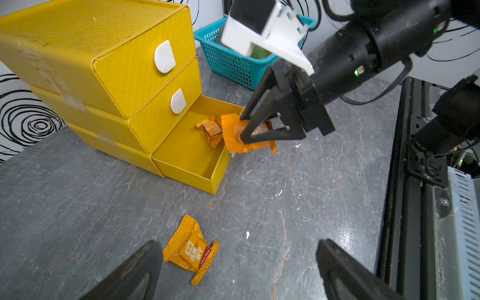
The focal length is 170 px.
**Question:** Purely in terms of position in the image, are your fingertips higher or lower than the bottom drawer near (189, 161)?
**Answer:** Lower

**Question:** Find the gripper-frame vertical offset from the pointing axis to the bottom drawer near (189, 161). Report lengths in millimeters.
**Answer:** down 95

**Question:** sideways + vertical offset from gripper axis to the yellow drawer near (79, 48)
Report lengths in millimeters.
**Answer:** left 176, then up 100

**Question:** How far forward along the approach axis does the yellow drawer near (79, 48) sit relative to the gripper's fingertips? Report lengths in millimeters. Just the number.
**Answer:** 151

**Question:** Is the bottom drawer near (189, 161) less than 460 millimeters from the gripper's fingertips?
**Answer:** Yes

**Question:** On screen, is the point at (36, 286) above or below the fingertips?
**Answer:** Below

